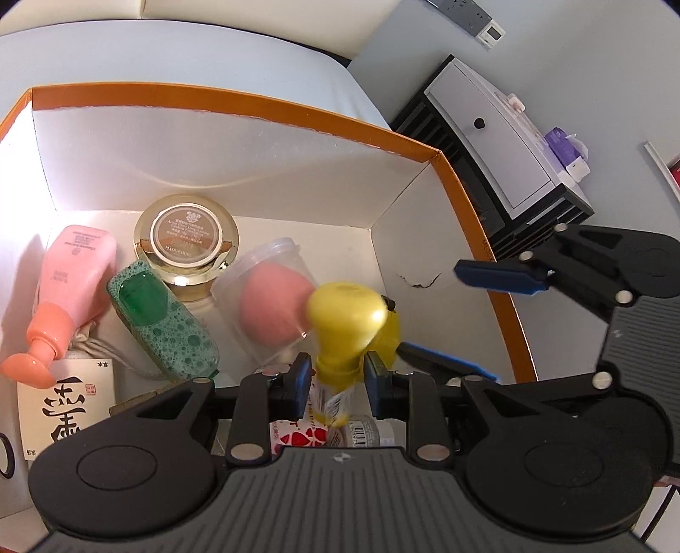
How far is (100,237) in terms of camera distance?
0.482 feet

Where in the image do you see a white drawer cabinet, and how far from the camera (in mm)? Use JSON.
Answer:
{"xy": [502, 162], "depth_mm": 610}

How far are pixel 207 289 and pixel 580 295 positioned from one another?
0.214m

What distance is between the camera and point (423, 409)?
0.078m

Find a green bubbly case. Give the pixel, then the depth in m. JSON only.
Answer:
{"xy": [166, 323], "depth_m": 0.146}

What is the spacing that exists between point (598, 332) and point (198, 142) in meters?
1.075

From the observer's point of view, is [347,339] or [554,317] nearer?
[347,339]

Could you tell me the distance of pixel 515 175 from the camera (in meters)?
0.589

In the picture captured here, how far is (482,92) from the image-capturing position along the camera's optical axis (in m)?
0.613

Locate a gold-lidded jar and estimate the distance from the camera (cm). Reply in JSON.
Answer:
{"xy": [187, 243], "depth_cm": 18.9}

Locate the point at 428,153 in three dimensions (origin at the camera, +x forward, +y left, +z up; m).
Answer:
(0.224, -0.066, 0.100)

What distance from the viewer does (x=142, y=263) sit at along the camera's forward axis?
153mm

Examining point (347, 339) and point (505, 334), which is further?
point (505, 334)

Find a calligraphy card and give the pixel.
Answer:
(64,404)

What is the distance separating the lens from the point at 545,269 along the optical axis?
13.9cm

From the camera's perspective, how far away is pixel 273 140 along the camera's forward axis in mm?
186

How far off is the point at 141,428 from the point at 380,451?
57 mm

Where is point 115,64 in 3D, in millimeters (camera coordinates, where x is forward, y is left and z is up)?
(250, 285, 276)

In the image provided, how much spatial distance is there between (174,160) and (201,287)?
0.086 m

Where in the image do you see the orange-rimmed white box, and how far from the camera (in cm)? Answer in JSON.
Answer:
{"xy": [255, 111], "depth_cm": 16.1}

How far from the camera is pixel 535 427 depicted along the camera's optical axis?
61 millimetres

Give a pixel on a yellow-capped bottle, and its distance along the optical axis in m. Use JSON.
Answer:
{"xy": [347, 311], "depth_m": 0.133}

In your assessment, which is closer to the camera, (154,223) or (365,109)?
(154,223)
